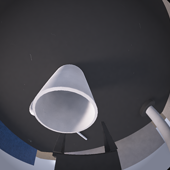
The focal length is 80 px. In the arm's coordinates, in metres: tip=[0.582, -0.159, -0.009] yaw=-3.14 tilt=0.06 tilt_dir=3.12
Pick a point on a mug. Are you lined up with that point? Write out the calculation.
Mug: at (65, 103)
Where the gripper would land: (80, 99)
Gap right in the image ≈ -0.034 m
Gap up in the image ≈ 0.024 m (as if seen from straight overhead; perspective puts the point's pixel below the landing spot)
Image right, in the arm's axes = (cos(yaw), sin(yaw)) = (cos(-3.14), sin(-3.14)) = (-1.000, -0.002)
Image up, in the arm's axes = (-sin(yaw), cos(yaw)) = (0.002, -1.000)
Move = gap right · image right + gap up · image up = -0.034 · (-1.000, -0.002) + 0.024 · (0.002, -1.000) = (0.034, -0.024) m
Target = tip + move = (0.582, -0.159) + (0.034, -0.024) = (0.616, -0.183) m
Length of the move = √(0.034² + (-0.024)²) = 0.042 m
Lined up (within 0.02 m)? 0.042 ≥ 0.02, so no
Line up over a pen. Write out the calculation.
Pen: at (82, 135)
Where the gripper would land: (80, 99)
Gap right in the image ≈ 0.008 m
Gap up in the image ≈ -0.182 m
Image right, in the arm's axes = (cos(yaw), sin(yaw)) = (cos(-3.14), sin(-3.14)) = (-1.000, -0.002)
Image up, in the arm's axes = (-sin(yaw), cos(yaw)) = (0.002, -1.000)
Move = gap right · image right + gap up · image up = 0.008 · (-1.000, -0.002) + (-0.182) · (0.002, -1.000) = (-0.008, 0.182) m
Target = tip + move = (0.582, -0.159) + (-0.008, 0.182) = (0.574, 0.023) m
Length of the move = √((-0.008)² + 0.182²) = 0.182 m
Already lined up (within 0.02 m)? 0.182 ≥ 0.02, so no
